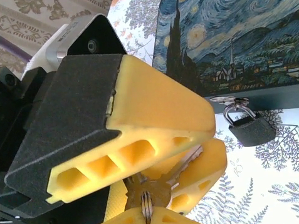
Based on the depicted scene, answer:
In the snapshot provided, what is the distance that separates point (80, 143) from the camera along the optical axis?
0.228 feet

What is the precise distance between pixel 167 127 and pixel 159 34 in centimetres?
22.0

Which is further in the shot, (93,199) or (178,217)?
(93,199)

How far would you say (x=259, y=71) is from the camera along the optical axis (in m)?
0.175

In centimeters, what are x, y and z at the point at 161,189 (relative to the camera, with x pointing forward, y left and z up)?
(10.5, -0.5, -3.4)

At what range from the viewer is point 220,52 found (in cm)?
20.5

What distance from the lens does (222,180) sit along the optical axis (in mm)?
260

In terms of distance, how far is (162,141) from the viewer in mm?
78

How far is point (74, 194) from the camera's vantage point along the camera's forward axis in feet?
0.276

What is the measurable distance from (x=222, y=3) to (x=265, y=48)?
6.5cm

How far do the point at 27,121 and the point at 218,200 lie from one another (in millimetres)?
222

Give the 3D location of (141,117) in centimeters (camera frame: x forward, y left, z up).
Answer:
(7.3, 0.2, -0.2)

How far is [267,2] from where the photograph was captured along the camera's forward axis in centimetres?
18.2

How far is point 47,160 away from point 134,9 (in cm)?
46.7

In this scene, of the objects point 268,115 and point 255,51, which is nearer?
point 255,51

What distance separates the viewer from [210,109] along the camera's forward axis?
89mm

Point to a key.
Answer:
(152, 193)

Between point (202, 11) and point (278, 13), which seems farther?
point (202, 11)
